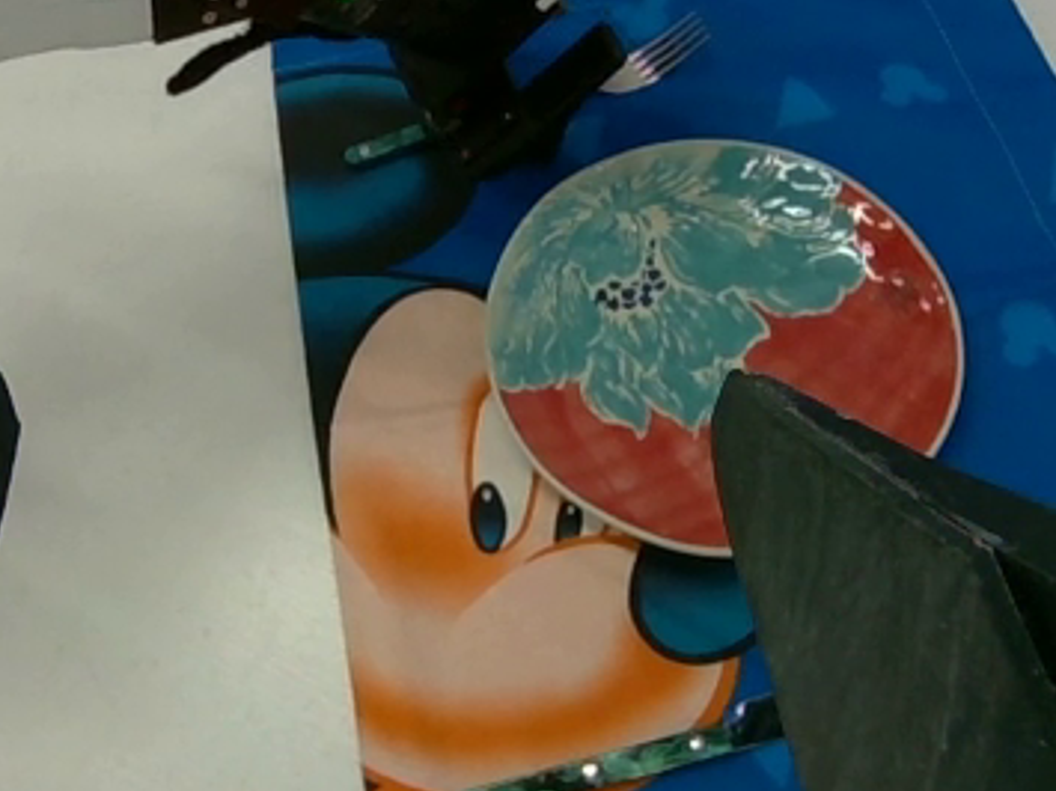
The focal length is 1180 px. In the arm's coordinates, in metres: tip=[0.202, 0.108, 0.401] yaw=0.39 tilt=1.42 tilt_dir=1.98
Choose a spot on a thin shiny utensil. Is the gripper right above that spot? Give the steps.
Thin shiny utensil: at (754, 721)
Spot straight below the gripper: (525, 783)
Offset right in the image ≈ 0.094 m
Offset up in the image ≈ 0.022 m
Image right, in the arm's axes = (cos(yaw), sin(yaw)) = (cos(0.39), sin(0.39)) = (0.925, 0.380)
Image up, in the arm's axes = (-sin(yaw), cos(yaw)) = (-0.380, 0.925)
Move = offset right × image right + offset up × image up = 0.094 × (0.925, 0.380) + 0.022 × (-0.380, 0.925) = (0.079, 0.056) m
New position = tip + move = (0.202, 0.108) + (0.079, 0.056) = (0.281, 0.164) m
Distance to move = √(0.079² + 0.056²) = 0.097 m
Lined up (within 0.02 m)? 0.097 ≥ 0.02, so no
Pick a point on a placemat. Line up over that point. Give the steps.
Placemat: at (507, 622)
Spot straight below the gripper: (525, 783)
Offset right in the image ≈ -0.004 m
Offset up in the image ≈ 0.067 m
Image right, in the arm's axes = (cos(yaw), sin(yaw)) = (cos(0.39), sin(0.39)) = (0.925, 0.380)
Image up, in the arm's axes = (-sin(yaw), cos(yaw)) = (-0.380, 0.925)
Move = offset right × image right + offset up × image up = -0.004 × (0.925, 0.380) + 0.067 × (-0.380, 0.925) = (-0.029, 0.060) m
New position = tip + move = (0.202, 0.108) + (-0.029, 0.060) = (0.173, 0.168) m
Distance to move = √((-0.029)² + 0.060²) = 0.067 m
Lined up before moving (within 0.02 m)? 0.067 ≥ 0.02, so no
